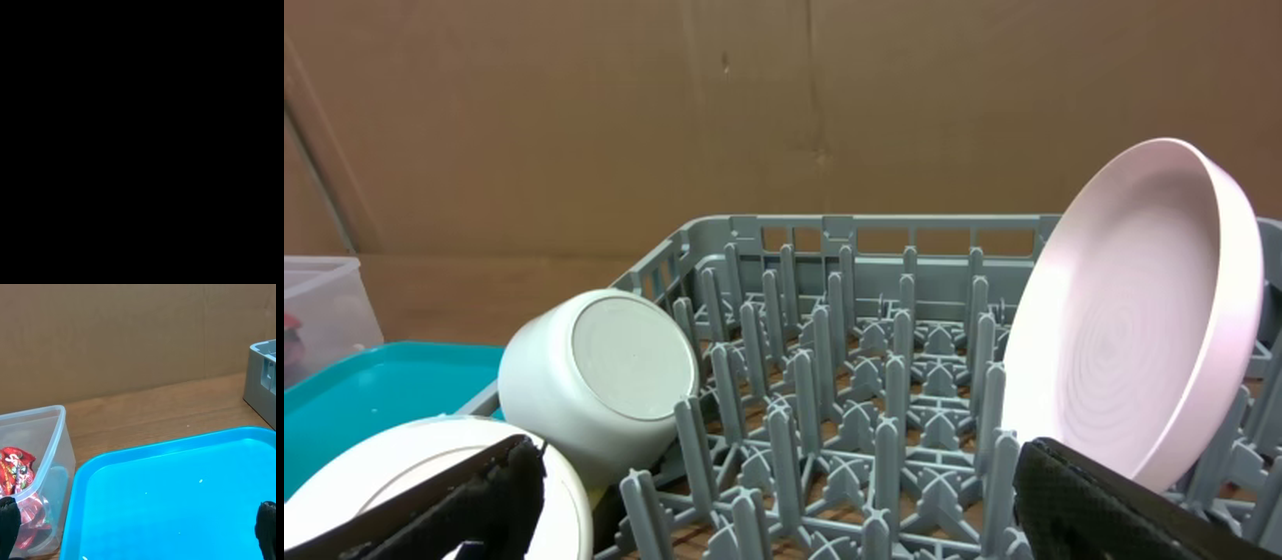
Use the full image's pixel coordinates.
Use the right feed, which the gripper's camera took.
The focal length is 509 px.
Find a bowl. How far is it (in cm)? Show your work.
Position in the image: (594, 381)
Edges: (539, 317), (667, 447)
Apparent size = sqrt((667 - 539)^2 + (447 - 317)^2) = 182 px
Real size: about 10.3 cm
Distance = focal length * real size / apparent size = 509 * 10.3 / 182 = 28.8 cm
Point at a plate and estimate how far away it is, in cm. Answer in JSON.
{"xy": [1133, 327], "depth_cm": 24.0}
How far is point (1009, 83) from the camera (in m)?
0.51
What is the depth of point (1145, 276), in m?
0.24
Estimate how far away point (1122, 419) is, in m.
0.22
